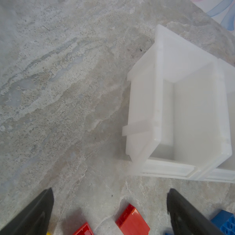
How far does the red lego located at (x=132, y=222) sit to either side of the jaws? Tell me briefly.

About 1.2 inches right.

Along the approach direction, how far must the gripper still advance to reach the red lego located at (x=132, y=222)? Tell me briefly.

I'd say 1.6 inches.

